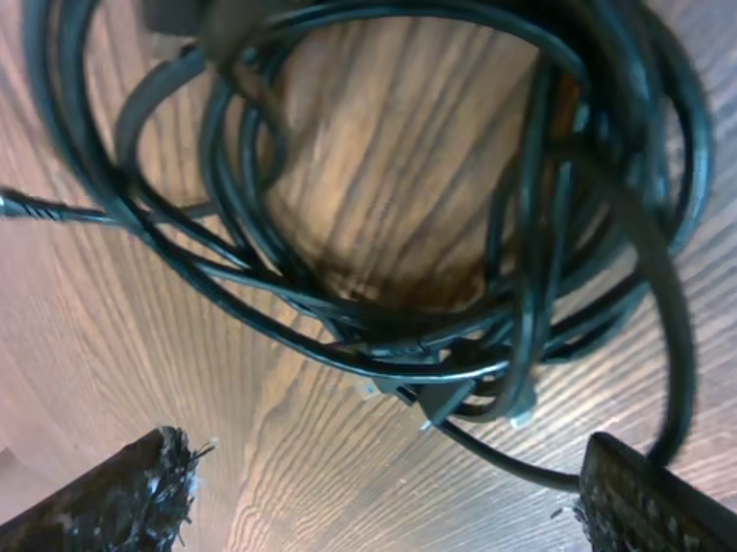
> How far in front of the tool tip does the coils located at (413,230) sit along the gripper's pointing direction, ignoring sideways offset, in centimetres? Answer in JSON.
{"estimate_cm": 6.2}
